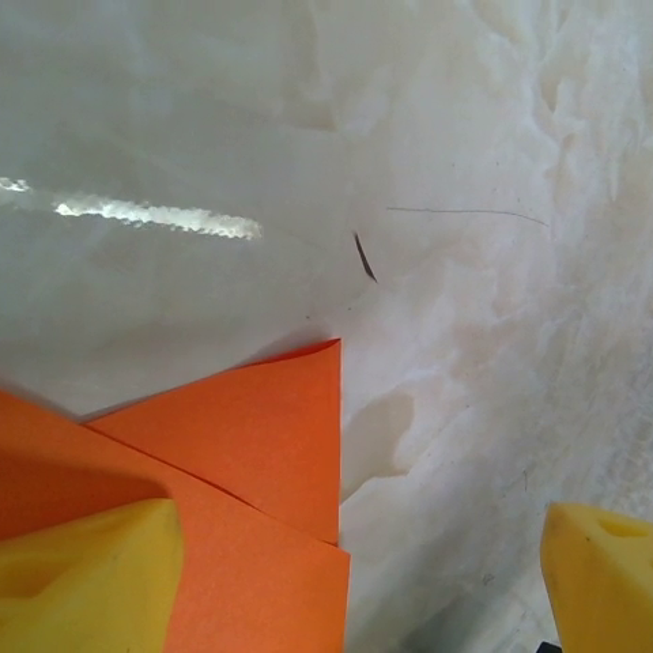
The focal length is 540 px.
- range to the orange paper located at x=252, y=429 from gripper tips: 27mm
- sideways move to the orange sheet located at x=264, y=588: 21mm left
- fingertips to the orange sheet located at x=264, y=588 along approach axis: 11mm
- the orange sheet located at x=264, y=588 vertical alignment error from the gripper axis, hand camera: 31mm down
